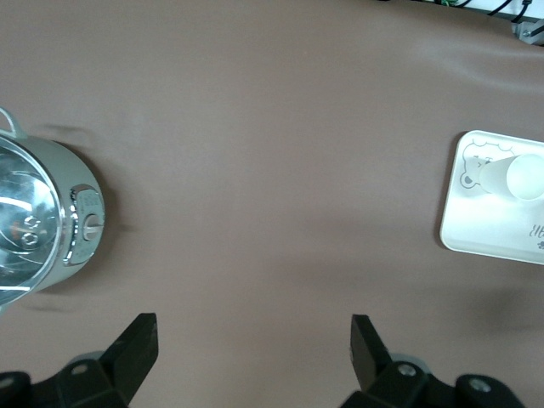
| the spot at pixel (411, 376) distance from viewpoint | 10.2 cm |
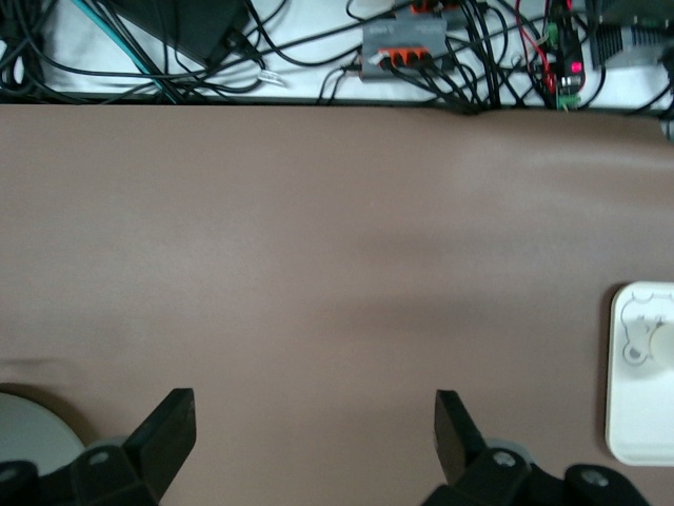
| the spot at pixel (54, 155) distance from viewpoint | 46.2 cm |
